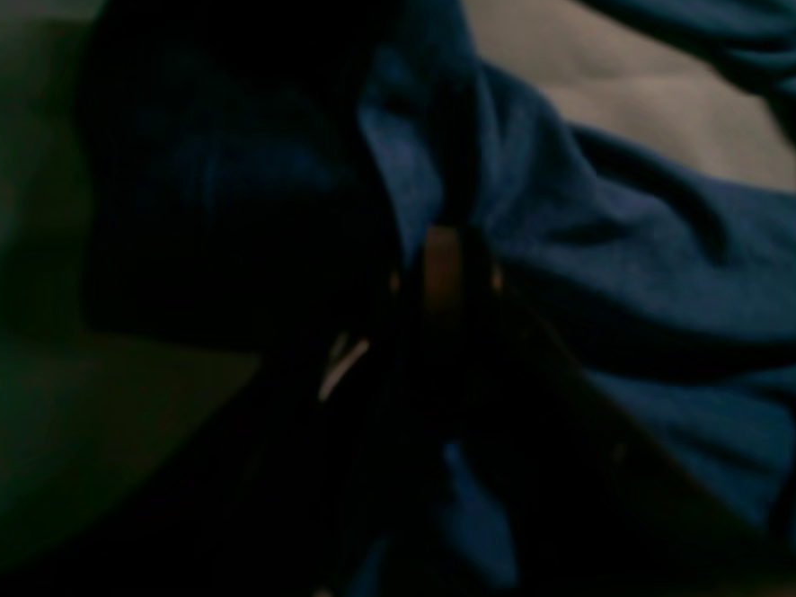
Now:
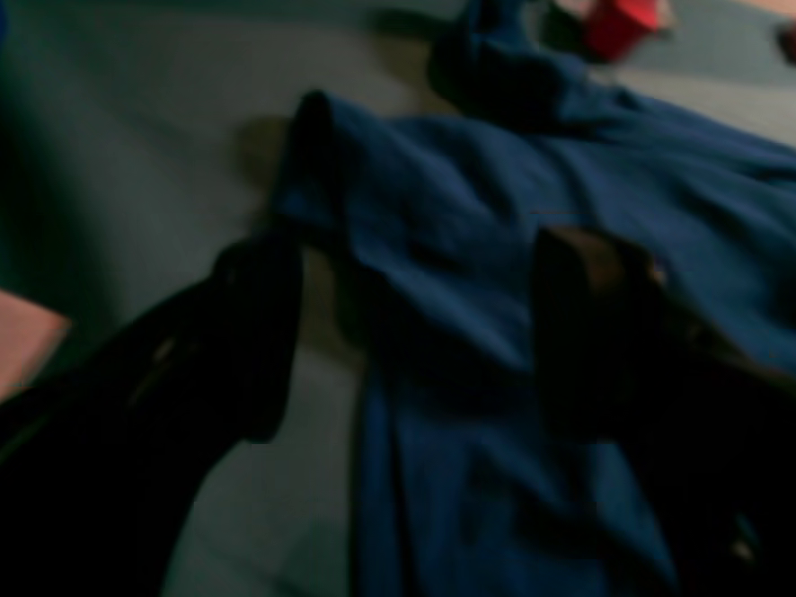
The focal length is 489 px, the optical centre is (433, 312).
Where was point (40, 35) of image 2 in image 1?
out of view
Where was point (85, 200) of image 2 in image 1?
out of view
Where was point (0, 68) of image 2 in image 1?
out of view
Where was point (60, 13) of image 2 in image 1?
out of view
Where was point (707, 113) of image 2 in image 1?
out of view
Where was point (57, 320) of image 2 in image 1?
out of view
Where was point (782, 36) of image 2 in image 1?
out of view
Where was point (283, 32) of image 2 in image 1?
out of view
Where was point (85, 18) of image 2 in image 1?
out of view
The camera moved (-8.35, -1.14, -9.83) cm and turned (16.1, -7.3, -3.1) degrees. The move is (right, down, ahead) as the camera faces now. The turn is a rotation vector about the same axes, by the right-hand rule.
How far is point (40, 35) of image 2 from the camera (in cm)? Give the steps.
Match in image 1: out of view, so can't triangulate
Depth ≈ 16.9 cm
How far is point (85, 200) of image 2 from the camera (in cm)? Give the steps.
Match in image 1: out of view, so can't triangulate
Depth ≈ 15.3 cm
